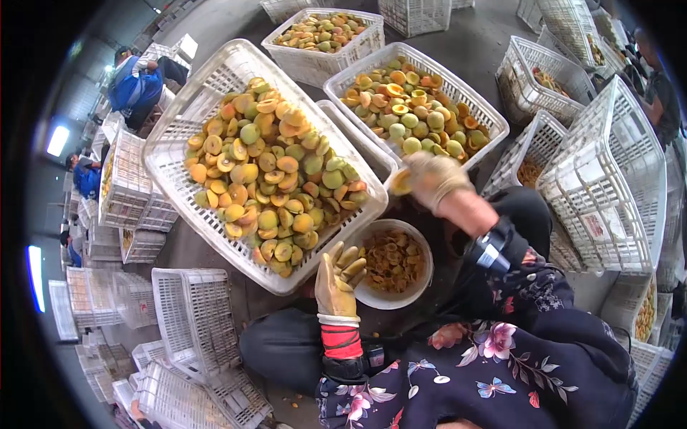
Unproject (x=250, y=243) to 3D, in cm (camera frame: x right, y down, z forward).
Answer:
(-28.5, 5.5, 49.2)

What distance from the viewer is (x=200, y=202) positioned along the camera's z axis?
1.376ft

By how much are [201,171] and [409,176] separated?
48.9 centimetres

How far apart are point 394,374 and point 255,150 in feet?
1.751

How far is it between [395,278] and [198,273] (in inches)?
32.52

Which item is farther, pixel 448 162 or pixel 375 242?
pixel 375 242

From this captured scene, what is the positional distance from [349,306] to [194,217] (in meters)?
0.386

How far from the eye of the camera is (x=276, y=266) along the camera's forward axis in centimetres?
51.2

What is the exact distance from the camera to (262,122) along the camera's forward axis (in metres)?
0.436

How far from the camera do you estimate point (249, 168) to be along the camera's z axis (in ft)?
1.504

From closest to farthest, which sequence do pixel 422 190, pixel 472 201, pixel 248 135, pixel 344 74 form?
pixel 472 201
pixel 422 190
pixel 248 135
pixel 344 74

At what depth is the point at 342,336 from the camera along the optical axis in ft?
1.115

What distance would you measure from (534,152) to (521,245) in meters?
0.701

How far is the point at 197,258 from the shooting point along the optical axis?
3.148 ft

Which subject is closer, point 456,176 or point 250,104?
point 456,176

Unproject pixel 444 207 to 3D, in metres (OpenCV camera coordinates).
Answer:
(0.119, -0.021, 0.309)

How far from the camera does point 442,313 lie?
0.408 metres

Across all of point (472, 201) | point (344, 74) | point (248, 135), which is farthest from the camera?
point (344, 74)

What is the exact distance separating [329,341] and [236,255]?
282mm

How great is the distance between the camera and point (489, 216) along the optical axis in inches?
11.32

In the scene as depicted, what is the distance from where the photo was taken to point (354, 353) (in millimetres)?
339

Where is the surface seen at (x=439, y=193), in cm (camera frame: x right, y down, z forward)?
(10.9, -4.1, 30.6)
